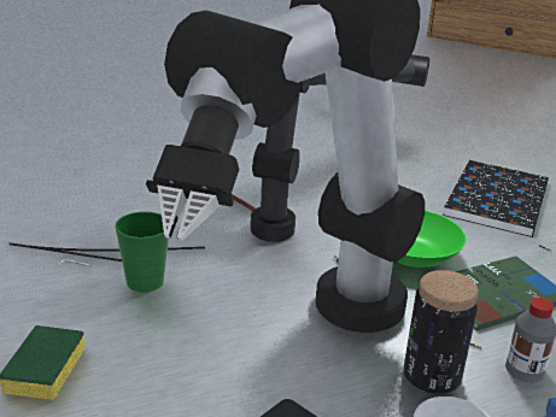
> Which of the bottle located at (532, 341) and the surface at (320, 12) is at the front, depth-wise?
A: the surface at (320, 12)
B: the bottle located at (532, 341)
A
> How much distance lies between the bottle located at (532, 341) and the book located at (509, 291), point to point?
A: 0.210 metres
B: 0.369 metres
A
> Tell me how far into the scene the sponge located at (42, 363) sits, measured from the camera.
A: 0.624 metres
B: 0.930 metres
B
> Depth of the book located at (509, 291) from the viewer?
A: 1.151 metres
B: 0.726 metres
A
